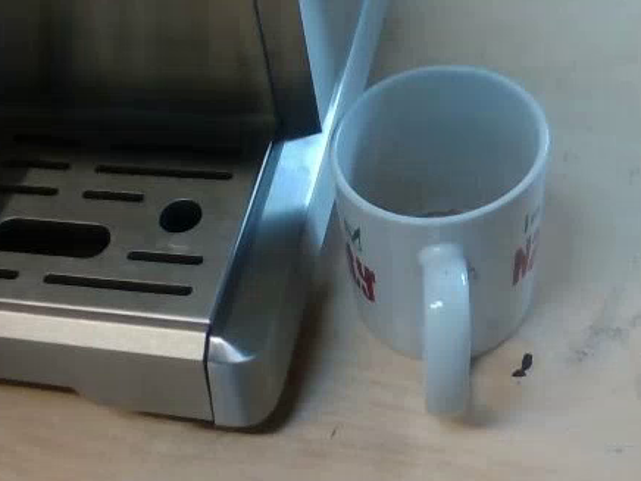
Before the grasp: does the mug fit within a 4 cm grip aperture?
No
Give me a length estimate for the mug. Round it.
It comes to about 14 cm.
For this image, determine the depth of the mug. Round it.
Its depth is about 31 cm.
